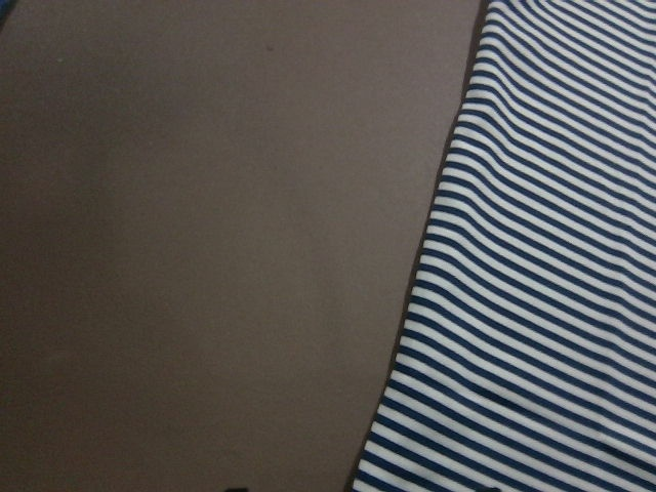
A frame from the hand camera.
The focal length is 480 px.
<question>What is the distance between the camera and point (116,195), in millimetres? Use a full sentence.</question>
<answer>From the lens, point (116,195) is about 168 millimetres away.</answer>
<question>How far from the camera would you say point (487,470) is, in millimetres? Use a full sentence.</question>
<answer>From where the picture was taken, point (487,470) is about 166 millimetres away.</answer>
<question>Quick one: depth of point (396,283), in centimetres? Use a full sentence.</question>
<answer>Point (396,283) sits 17.8 centimetres from the camera.</answer>
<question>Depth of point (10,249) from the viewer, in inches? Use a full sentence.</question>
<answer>In camera coordinates, point (10,249) has a depth of 6.2 inches.</answer>
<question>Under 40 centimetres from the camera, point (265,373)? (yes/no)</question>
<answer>Yes</answer>
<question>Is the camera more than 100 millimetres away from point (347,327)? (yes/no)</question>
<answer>Yes</answer>
